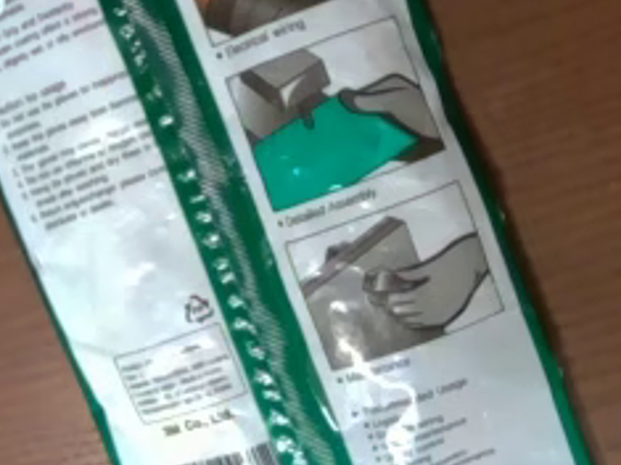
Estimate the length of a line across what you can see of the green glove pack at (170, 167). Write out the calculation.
Real size ~ 12.8 cm
Endpoints: (15, 224), (442, 68)
Size in pixels = sqrt((442 - 15)**2 + (224 - 68)**2) = 455 px
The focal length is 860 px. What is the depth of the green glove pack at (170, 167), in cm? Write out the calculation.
Depth = focal length * real size / size in pixels = 860 * 12.8 / 455 = 24.2 cm
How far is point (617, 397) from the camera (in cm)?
25.3
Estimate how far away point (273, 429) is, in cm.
24.6
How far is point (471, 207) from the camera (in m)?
0.231
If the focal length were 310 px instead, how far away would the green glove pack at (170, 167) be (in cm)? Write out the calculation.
Depth = focal length * real size / size in pixels = 310 * 12.8 / 455 = 8.7 cm
